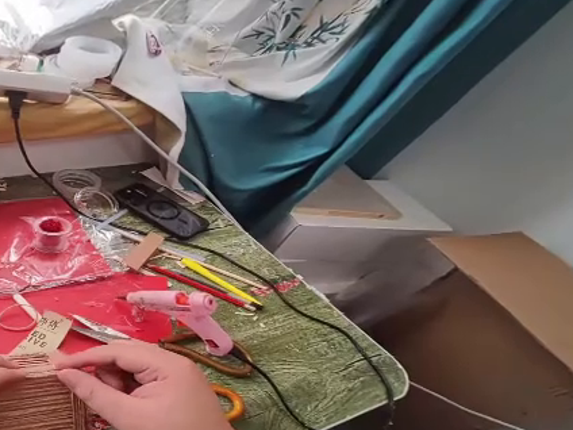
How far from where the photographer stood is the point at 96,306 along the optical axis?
45.0 centimetres

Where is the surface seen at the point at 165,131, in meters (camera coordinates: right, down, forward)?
(-0.169, -0.169, 0.659)

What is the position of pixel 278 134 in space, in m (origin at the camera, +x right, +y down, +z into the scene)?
(-0.018, -0.175, 0.810)

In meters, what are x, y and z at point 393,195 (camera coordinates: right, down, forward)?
(0.203, -0.047, 1.127)

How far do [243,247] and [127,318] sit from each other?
25.7 cm

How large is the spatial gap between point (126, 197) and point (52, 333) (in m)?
0.327

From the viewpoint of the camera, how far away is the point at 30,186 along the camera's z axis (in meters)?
0.595

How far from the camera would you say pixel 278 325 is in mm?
558

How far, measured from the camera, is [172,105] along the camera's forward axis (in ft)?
2.121

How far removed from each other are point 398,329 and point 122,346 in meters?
0.975

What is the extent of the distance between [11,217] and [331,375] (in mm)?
477

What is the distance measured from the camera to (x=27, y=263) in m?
0.454

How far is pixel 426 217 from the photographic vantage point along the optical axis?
1093 millimetres

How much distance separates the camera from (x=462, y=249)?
3.586 ft

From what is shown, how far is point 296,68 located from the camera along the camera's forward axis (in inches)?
30.53

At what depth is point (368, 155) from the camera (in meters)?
1.144
